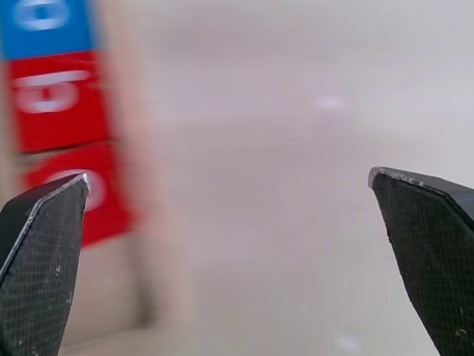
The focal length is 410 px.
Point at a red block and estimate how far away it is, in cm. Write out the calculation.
Location: (57, 103)
Opposite edges: (52, 56), (63, 146)
Span in the image = √((63 − 52)² + (146 − 56)²) = 91 px
Actual span ≈ 3.2 cm
Distance = focal length × actual span / span in the image = 410 × 3.2 / 91 = 14.4 cm
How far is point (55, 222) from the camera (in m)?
0.078
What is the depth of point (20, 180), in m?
0.131
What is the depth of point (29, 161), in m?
0.133
